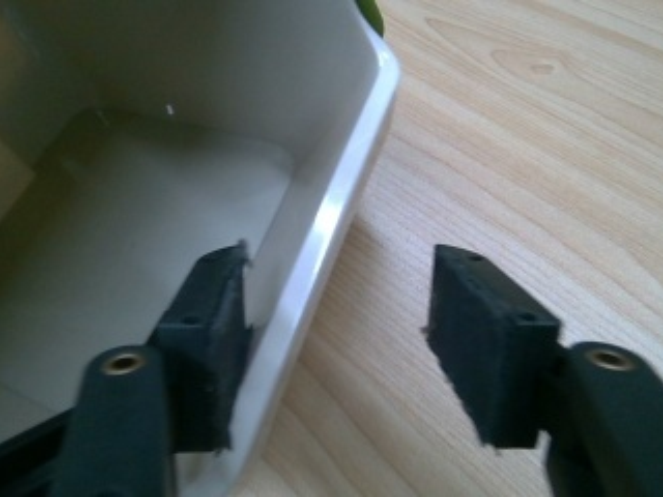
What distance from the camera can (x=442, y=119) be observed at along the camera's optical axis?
22.0 centimetres

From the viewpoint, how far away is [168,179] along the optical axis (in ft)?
0.68

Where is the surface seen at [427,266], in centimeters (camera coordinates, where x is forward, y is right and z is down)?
(18.5, 3.8, 0.7)

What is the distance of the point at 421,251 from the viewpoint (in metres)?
0.19

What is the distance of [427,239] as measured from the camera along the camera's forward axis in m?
0.19

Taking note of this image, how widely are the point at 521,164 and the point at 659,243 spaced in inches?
2.38

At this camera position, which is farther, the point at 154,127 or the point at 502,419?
the point at 154,127

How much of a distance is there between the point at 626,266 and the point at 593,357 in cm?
13.3

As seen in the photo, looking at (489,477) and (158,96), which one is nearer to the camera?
(489,477)

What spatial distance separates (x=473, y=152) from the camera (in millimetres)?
209

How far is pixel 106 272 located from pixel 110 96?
0.10m

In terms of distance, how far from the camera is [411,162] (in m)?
0.21

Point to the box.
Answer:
[334,222]

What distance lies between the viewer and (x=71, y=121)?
22.5 centimetres

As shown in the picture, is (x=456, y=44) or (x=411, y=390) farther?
(x=456, y=44)

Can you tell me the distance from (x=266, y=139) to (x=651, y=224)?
16.6cm

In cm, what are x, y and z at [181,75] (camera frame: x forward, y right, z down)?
(19.4, -6.6, -7.6)

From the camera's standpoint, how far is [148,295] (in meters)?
0.18
